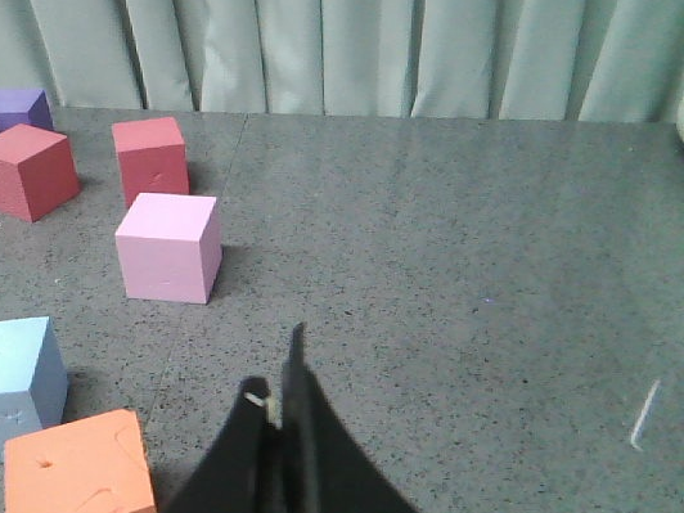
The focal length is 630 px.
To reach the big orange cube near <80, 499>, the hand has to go left.
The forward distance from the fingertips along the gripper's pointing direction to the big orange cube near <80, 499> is 0.129 m.
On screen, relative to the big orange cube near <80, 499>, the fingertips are higher.
